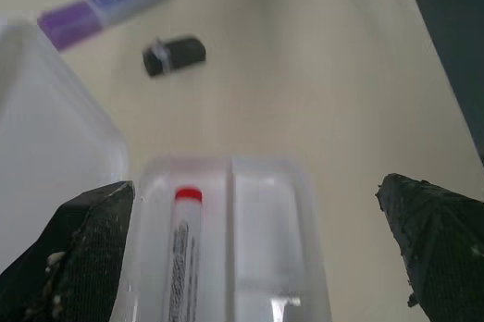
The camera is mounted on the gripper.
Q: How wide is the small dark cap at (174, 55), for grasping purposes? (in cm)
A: 1.9 cm
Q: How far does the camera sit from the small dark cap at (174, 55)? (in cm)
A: 23.1 cm
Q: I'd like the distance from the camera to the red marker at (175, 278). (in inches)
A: 6.5 in
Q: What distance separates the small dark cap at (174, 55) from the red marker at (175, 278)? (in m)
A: 0.138 m
